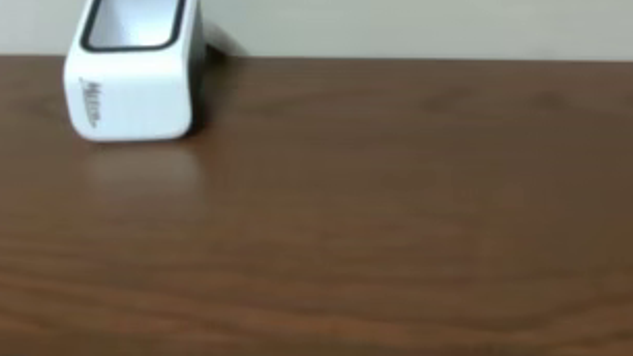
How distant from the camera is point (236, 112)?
1.754ft

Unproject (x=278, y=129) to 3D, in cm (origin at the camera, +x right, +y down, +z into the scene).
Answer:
(-2.7, -3.7, 50.7)

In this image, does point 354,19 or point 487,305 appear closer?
point 487,305

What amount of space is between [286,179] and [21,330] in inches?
7.10

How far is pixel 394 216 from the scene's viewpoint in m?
0.407

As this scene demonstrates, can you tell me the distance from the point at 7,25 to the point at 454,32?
41.7 centimetres

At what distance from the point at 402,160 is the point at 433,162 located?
21 mm

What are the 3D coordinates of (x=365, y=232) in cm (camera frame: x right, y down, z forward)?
(3.0, 3.2, 39.7)

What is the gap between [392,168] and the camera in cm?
45.3

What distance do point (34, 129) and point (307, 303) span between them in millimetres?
299

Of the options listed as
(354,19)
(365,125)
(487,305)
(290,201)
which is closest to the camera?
(487,305)

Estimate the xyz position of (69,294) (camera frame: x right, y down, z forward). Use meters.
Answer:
(-0.130, 0.062, 0.367)

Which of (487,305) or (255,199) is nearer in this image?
(487,305)

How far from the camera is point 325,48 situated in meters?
0.612

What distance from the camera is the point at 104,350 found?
1.089 ft

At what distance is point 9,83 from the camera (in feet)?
1.997

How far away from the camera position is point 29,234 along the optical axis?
0.415 meters

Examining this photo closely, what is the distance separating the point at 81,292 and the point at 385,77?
31.5 cm

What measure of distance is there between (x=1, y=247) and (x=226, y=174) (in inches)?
5.58

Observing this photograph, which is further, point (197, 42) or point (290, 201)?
point (197, 42)

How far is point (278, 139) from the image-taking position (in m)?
0.495

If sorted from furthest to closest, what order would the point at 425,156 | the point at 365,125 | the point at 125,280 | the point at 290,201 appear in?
the point at 365,125, the point at 425,156, the point at 290,201, the point at 125,280

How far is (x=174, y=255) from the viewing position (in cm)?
39.0
